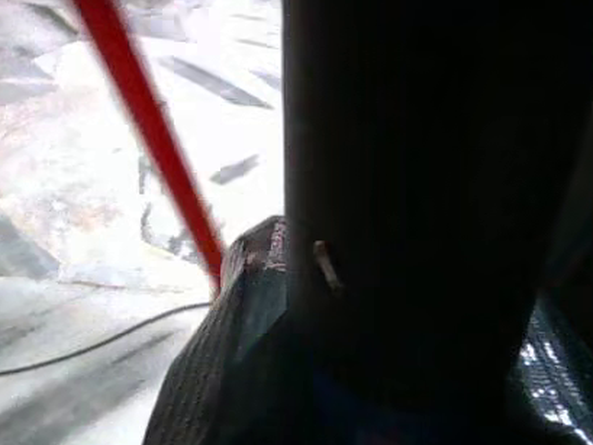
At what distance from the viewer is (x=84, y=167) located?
3.968 ft

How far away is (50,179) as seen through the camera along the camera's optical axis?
116.5cm

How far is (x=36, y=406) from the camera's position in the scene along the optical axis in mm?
857

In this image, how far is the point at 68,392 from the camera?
0.881m

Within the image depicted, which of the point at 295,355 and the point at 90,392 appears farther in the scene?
the point at 90,392

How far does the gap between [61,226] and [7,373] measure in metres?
0.298

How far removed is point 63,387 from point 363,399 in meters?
0.923

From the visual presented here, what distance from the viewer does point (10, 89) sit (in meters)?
1.332

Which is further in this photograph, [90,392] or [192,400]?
[90,392]

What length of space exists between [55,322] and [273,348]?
3.215ft

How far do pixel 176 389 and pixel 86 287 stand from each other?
1.010m

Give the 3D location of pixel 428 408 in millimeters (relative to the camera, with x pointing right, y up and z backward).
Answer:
(13, -19, -59)

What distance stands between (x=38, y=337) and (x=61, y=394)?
0.353 feet

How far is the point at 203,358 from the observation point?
61 mm

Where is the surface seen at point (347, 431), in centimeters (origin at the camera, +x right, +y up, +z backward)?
(0.5, -2.2, -6.3)

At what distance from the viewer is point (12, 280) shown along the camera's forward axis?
985 mm

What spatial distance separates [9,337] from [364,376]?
98.2cm

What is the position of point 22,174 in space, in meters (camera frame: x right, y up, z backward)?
(-0.534, 0.093, -1.157)

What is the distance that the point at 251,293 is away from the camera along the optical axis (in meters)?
0.066

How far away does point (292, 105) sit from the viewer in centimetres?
6.0
